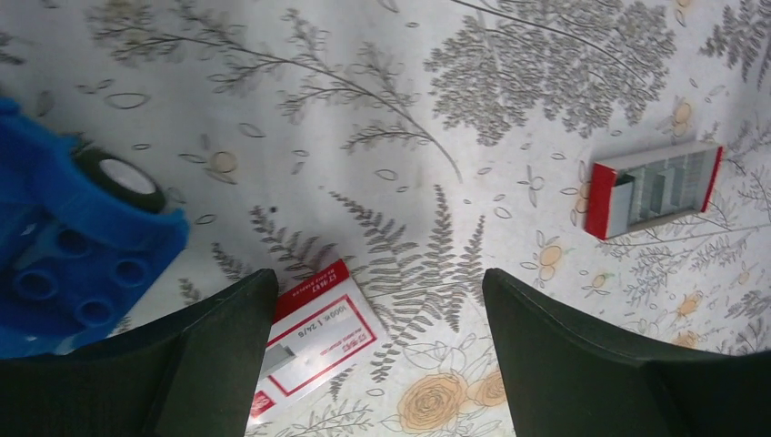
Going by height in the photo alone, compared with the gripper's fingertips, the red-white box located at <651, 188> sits higher.
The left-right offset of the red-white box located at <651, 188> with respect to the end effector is 127 mm to the right.
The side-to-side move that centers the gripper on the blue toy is 80 mm to the left.
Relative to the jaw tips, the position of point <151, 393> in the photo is lower.
